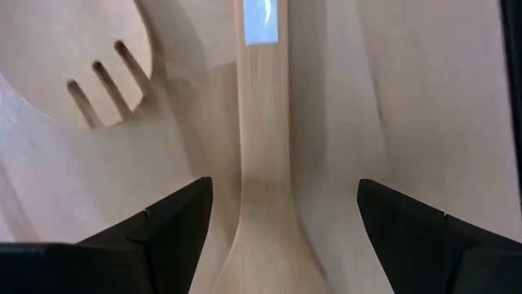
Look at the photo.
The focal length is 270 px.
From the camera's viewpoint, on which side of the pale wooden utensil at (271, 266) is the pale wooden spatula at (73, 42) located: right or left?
left
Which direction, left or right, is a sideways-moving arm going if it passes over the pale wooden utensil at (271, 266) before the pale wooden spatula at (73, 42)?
left
